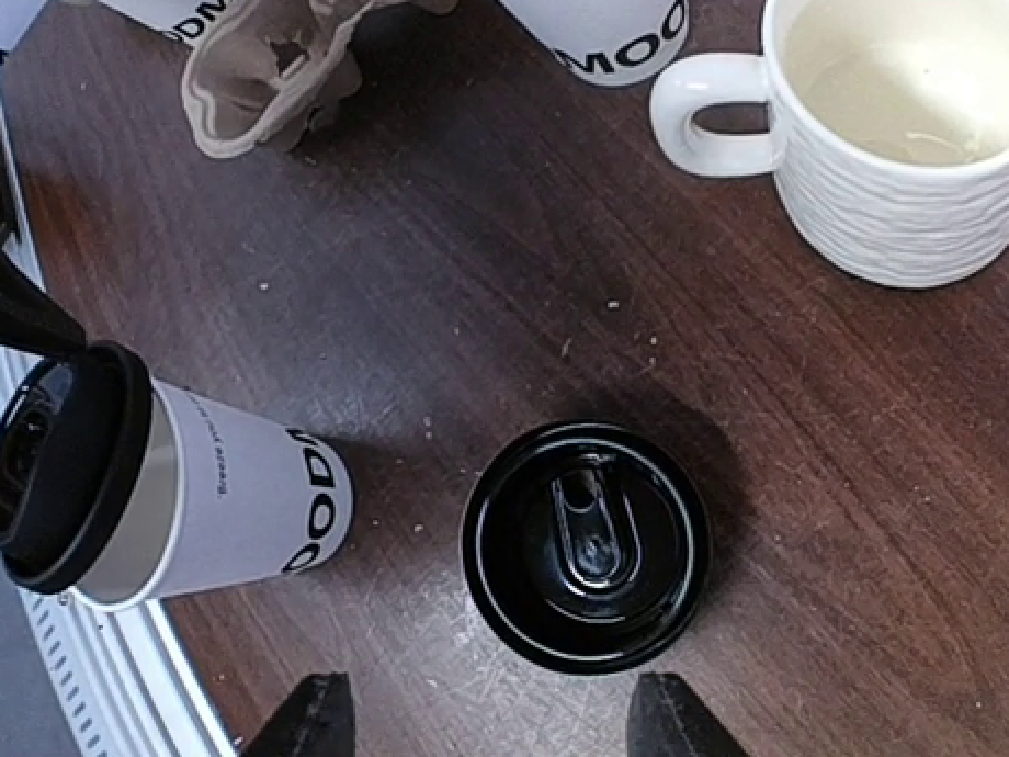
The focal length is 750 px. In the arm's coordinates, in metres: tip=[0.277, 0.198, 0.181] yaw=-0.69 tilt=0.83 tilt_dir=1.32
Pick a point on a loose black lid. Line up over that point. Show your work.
Loose black lid: at (588, 549)
Going straight down, the gripper lands at: (690, 614)
Error right in the picture: about -0.038 m
Error up in the picture: about 0.023 m
Picture right, in the arm's axes = (cos(yaw), sin(yaw)) = (cos(-0.69), sin(-0.69)) = (0.771, -0.637)
Picture up, in the arm's axes = (-sin(yaw), cos(yaw)) = (0.637, 0.771)
Move = error right * picture right + error up * picture up = -0.038 * (0.771, -0.637) + 0.023 * (0.637, 0.771) = (-0.015, 0.042) m
Target = tip + move = (0.277, 0.198) + (-0.015, 0.042) = (0.262, 0.240) m
Distance to move = sqrt((-0.015)^2 + 0.042^2) = 0.045 m
Lined up before the move (within 0.02 m)? 0.045 >= 0.02, so no
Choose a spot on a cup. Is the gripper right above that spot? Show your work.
Cup: at (216, 503)
Going straight down, the gripper lands at: (690, 614)
Error right in the picture: about -0.136 m
Error up in the picture: about 0.038 m
Picture right, in the arm's axes = (cos(yaw), sin(yaw)) = (cos(-0.69), sin(-0.69)) = (0.771, -0.637)
Picture up, in the arm's axes = (-sin(yaw), cos(yaw)) = (0.637, 0.771)
Move = error right * picture right + error up * picture up = -0.136 * (0.771, -0.637) + 0.038 * (0.637, 0.771) = (-0.081, 0.116) m
Target = tip + move = (0.277, 0.198) + (-0.081, 0.116) = (0.196, 0.314) m
Distance to move = sqrt((-0.081)^2 + 0.116^2) = 0.141 m
Lined up (within 0.02 m)? 0.141 >= 0.02, so no
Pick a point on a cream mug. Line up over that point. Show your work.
Cream mug: at (917, 93)
Going straight down, the gripper lands at: (690, 614)
Error right in the picture: about 0.106 m
Error up in the picture: about 0.172 m
Picture right, in the arm's axes = (cos(yaw), sin(yaw)) = (cos(-0.69), sin(-0.69)) = (0.771, -0.637)
Picture up, in the arm's axes = (-sin(yaw), cos(yaw)) = (0.637, 0.771)
Move = error right * picture right + error up * picture up = 0.106 * (0.771, -0.637) + 0.172 * (0.637, 0.771) = (0.191, 0.065) m
Target = tip + move = (0.277, 0.198) + (0.191, 0.065) = (0.468, 0.263) m
Distance to move = sqrt(0.191^2 + 0.065^2) = 0.202 m
Lined up before the move (within 0.02 m)? 0.202 >= 0.02, so no
